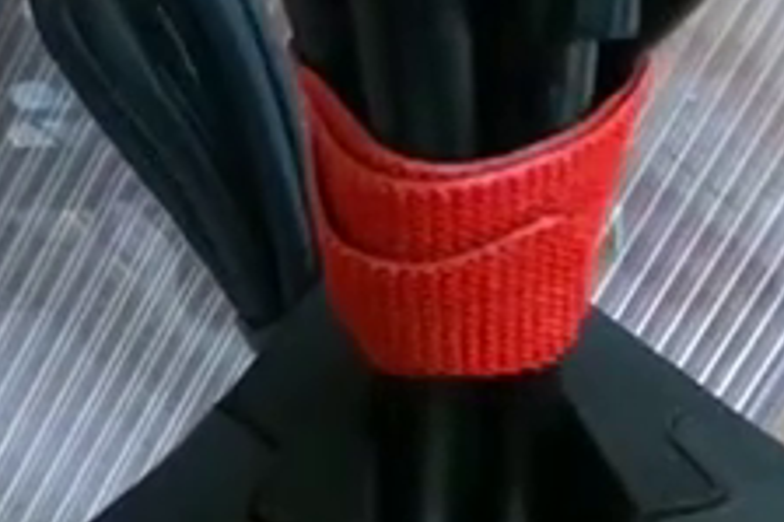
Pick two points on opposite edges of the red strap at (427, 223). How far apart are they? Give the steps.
Physical span ≈ 1.9 cm
Edges: (318, 225), (608, 222)
Apparent span = √((608 − 318)² + (225 − 222)²) = 290 px
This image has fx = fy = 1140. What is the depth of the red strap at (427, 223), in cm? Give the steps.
Depth = focal length × physical span / apparent span = 1140 × 1.9 / 290 = 7.5 cm
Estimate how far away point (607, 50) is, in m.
0.072
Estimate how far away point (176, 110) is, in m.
0.125
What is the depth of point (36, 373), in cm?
14.1
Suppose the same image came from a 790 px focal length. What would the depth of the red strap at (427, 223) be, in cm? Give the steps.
Depth = focal length × physical span / apparent span = 790 × 1.9 / 290 = 5.2 cm
